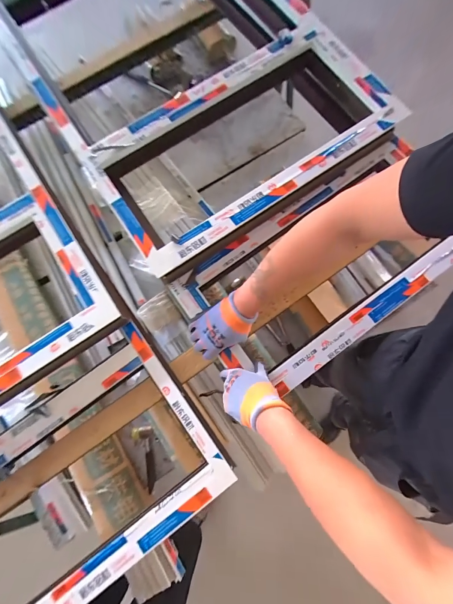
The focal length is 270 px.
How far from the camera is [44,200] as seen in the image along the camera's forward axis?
564 millimetres

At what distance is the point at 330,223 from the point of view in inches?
15.62

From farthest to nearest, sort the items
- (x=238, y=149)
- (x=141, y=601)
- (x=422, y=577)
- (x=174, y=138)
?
(x=238, y=149), (x=141, y=601), (x=174, y=138), (x=422, y=577)

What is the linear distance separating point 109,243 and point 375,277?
84.7cm

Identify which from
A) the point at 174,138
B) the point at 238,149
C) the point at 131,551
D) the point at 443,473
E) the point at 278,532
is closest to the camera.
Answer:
the point at 443,473

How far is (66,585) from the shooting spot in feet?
1.60

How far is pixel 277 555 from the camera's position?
5.067 ft

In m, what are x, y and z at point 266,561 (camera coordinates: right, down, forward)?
(0.218, 1.428, 1.513)

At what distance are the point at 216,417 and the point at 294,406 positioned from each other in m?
0.22

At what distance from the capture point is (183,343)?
0.80 meters

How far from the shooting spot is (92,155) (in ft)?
1.93

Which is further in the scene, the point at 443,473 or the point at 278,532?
the point at 278,532

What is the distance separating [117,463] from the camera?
2.393 feet

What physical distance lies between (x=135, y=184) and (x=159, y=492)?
3.042 ft

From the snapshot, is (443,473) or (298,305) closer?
(443,473)

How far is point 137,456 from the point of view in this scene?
0.79 metres

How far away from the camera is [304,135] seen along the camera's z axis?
0.97 meters

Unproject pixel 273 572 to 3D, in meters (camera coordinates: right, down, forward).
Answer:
(0.256, 1.473, 1.496)

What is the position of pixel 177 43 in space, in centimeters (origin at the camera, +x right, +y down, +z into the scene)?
(-16.5, -86.3, 91.9)

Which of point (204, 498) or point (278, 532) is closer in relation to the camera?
point (204, 498)

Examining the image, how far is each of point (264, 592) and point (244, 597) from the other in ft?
0.40

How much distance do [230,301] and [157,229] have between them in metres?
0.47

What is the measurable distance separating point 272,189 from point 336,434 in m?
1.19
